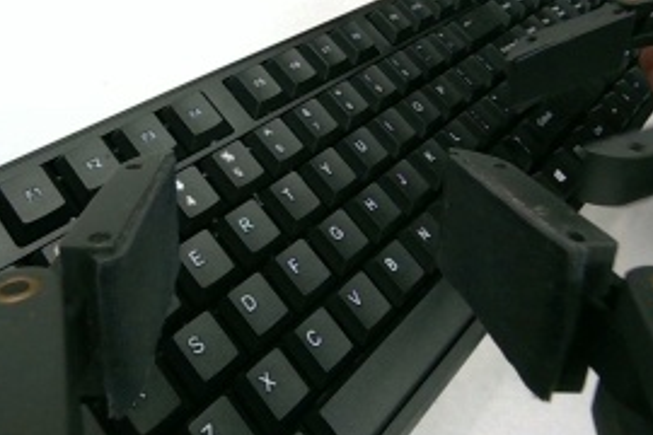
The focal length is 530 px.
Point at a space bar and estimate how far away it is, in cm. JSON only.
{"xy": [356, 414], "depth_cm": 14.2}
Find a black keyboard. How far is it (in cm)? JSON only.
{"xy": [322, 332], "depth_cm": 14.9}
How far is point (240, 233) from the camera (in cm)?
15.6
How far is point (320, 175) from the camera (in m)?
0.177
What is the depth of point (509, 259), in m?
0.081
